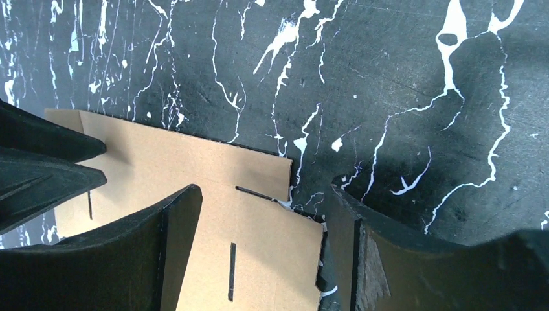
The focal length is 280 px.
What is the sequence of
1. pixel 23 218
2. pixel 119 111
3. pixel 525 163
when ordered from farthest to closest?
pixel 119 111
pixel 23 218
pixel 525 163

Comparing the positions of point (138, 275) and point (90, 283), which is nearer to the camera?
point (90, 283)

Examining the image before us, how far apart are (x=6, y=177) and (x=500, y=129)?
279 millimetres

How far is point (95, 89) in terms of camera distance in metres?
0.256

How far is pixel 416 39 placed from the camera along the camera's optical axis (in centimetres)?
12.0

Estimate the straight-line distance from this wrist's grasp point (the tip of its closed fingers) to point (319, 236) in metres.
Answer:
0.044

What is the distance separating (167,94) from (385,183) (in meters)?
0.163

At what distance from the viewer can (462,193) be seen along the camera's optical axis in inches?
4.77

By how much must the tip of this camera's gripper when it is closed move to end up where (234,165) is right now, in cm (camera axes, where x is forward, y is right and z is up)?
(3.5, -1.9, 1.3)

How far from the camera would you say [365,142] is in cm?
13.9

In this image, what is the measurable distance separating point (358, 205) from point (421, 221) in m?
0.045

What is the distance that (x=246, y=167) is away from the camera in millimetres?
179

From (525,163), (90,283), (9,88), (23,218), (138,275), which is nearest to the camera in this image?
(90,283)

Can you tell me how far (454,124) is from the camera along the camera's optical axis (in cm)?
11.8

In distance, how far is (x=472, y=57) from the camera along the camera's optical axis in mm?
111

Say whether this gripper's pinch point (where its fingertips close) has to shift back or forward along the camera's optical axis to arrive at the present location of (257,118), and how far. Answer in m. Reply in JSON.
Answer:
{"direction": "forward", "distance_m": 0.020}

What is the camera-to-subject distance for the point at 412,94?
0.409 feet

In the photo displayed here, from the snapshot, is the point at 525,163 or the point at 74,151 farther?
the point at 74,151

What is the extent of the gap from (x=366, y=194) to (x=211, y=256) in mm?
130

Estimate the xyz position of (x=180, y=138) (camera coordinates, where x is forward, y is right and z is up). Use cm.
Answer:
(20.5, -6.9, 1.5)

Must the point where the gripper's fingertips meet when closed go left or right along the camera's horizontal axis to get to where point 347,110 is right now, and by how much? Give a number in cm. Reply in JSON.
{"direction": "right", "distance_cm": 4.4}

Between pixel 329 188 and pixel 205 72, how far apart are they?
111 mm

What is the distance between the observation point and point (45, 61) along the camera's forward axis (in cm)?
29.7

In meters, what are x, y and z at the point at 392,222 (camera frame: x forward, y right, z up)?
(0.093, 0.039, -0.021)

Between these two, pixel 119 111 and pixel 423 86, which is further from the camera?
pixel 119 111

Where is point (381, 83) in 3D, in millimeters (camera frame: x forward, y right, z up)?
(131, 50, 35)

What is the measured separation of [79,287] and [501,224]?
14.7 cm
